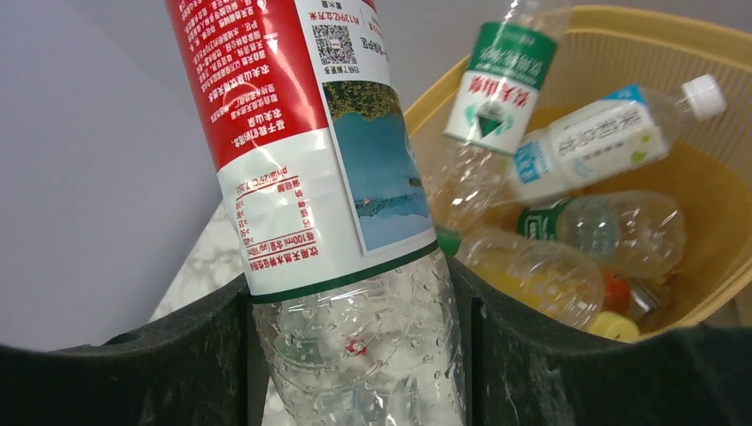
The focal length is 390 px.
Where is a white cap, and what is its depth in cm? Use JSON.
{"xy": [703, 93], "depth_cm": 26.4}
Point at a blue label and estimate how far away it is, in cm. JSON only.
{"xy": [628, 93], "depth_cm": 28.3}
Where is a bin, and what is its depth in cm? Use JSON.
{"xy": [628, 46], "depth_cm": 30.6}
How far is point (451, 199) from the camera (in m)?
0.318
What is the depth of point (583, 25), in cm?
31.8
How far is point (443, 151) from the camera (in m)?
0.319
